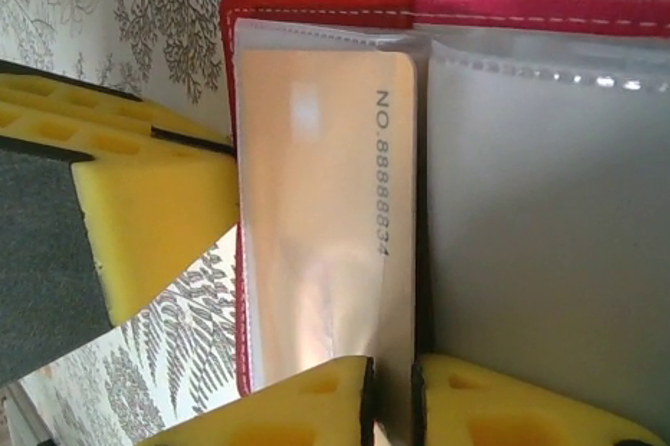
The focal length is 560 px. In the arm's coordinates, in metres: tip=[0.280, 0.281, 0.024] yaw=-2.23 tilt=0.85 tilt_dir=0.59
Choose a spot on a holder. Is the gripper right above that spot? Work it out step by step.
Holder: at (611, 23)
Going straight down, the gripper lands at: (392, 380)
Error right in the picture ≈ 0.030 m
Error up in the picture ≈ 0.056 m
Picture right, in the arm's axes = (cos(yaw), sin(yaw)) = (cos(-2.23), sin(-2.23)) = (-0.612, -0.790)
Picture up, in the arm's axes = (-sin(yaw), cos(yaw)) = (0.790, -0.612)
Move = error right * picture right + error up * picture up = 0.030 * (-0.612, -0.790) + 0.056 * (0.790, -0.612) = (0.026, -0.058) m
New position = tip + move = (0.280, 0.281) + (0.026, -0.058) = (0.306, 0.223) m
Length of the move = sqrt(0.026^2 + (-0.058)^2) = 0.064 m
Lined up (within 0.02 m)? 0.064 >= 0.02, so no
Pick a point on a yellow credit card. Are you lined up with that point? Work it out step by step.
Yellow credit card: at (332, 210)
Going straight down, the gripper lands at: (392, 380)
Error right in the picture ≈ -0.014 m
Error up in the picture ≈ 0.027 m
Picture right, in the arm's axes = (cos(yaw), sin(yaw)) = (cos(-2.23), sin(-2.23)) = (-0.612, -0.790)
Picture up, in the arm's axes = (-sin(yaw), cos(yaw)) = (0.790, -0.612)
Move = error right * picture right + error up * picture up = -0.014 * (-0.612, -0.790) + 0.027 * (0.790, -0.612) = (0.030, -0.005) m
New position = tip + move = (0.280, 0.281) + (0.030, -0.005) = (0.310, 0.276) m
Length of the move = sqrt(0.030^2 + (-0.005)^2) = 0.030 m
Lined up (within 0.02 m)? 0.030 >= 0.02, so no
